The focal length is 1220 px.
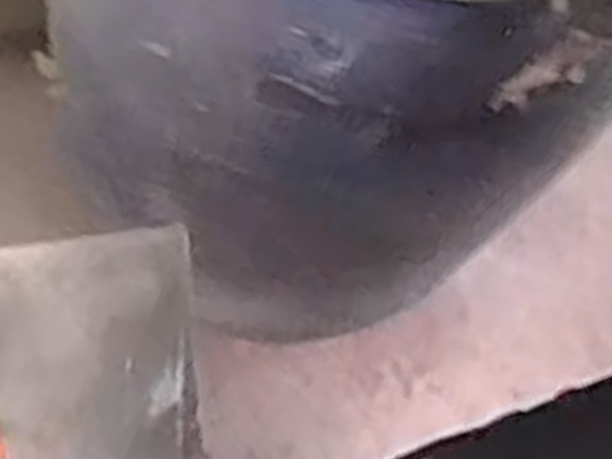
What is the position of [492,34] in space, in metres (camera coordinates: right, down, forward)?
(0.097, -0.104, 0.665)

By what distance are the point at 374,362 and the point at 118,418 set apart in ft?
3.602

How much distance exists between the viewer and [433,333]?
61.38 inches

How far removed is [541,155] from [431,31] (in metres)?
0.191

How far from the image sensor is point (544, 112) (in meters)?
0.753

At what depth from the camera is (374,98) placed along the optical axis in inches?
28.53

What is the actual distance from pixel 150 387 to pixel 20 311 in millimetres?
57

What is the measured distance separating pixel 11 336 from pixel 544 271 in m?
1.228

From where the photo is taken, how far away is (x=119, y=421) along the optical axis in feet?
1.492

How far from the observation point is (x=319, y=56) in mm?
693

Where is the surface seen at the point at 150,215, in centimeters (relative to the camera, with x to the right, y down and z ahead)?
(-12.2, -1.1, 94.3)

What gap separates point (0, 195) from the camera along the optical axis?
5.096ft

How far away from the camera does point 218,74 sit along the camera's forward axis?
2.429 ft

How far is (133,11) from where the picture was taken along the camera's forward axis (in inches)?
29.01

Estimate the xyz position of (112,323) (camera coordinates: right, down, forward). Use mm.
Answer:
(-73, 35, 454)

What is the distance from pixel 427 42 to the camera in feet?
2.200
